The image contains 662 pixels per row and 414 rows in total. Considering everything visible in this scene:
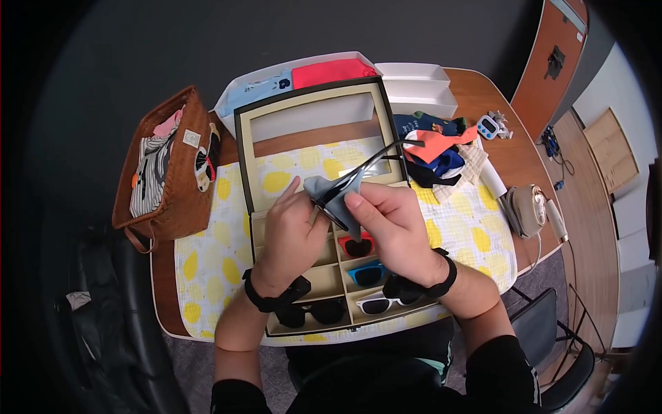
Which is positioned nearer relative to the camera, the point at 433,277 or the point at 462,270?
the point at 433,277

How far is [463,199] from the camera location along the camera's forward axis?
441 millimetres

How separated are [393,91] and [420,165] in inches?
10.36

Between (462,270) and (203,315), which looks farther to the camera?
(203,315)

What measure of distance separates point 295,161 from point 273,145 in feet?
0.323

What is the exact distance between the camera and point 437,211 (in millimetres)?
437

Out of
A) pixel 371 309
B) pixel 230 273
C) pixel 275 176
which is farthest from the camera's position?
pixel 275 176

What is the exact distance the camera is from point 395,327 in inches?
14.65

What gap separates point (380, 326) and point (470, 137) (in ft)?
1.579

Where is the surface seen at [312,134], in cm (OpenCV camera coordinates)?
(-7.2, -19.7, 51.0)

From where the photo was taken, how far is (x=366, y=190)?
205 mm

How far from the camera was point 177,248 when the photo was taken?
1.468 feet

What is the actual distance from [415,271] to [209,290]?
0.456 meters

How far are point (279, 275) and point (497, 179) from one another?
51.7cm

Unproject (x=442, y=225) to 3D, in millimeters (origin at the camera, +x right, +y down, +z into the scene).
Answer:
(224, 29, 427)

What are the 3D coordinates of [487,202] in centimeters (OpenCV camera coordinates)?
(36.3, -2.4, 43.3)

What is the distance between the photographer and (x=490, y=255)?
1.309 ft

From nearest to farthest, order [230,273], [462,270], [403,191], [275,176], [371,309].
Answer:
[403,191]
[462,270]
[371,309]
[230,273]
[275,176]

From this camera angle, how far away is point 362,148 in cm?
49.0

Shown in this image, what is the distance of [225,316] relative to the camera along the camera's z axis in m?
0.288

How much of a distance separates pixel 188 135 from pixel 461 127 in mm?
684

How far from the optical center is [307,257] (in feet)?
0.799

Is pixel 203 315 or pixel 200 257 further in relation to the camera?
pixel 200 257
